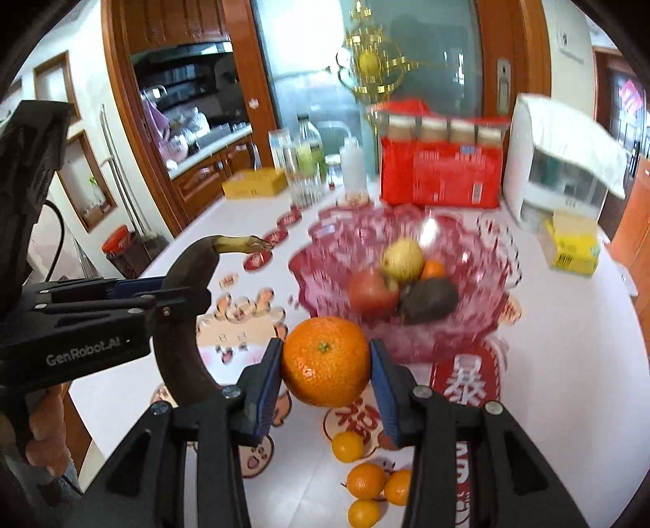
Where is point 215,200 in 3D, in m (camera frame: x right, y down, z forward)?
(-0.760, -0.545, 1.521)

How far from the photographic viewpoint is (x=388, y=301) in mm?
288

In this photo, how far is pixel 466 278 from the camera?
0.317m

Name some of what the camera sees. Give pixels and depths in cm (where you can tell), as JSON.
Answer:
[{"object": "avocado", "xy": [429, 301], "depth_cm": 27.7}, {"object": "apple", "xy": [372, 291], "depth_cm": 29.2}, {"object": "orange", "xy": [326, 362], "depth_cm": 10.0}, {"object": "desk", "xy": [569, 325]}, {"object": "pink glass bowl", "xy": [488, 260]}, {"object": "pale pear", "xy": [402, 260], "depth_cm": 31.3}]

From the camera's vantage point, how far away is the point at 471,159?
40.6cm

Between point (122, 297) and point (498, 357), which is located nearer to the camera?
point (122, 297)

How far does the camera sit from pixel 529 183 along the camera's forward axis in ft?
1.125

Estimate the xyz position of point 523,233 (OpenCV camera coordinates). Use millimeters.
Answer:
(434, -101, 410)

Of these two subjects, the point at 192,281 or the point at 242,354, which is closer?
the point at 192,281

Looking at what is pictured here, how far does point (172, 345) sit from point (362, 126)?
700mm

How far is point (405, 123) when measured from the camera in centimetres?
40.0

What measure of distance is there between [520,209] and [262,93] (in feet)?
2.481

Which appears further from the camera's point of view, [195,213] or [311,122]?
[195,213]

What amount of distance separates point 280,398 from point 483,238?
45.2 cm

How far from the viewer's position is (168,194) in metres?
1.101

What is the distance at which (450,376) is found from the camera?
0.256 m

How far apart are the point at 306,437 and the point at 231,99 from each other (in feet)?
8.339

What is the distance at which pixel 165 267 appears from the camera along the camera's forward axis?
1.629 ft
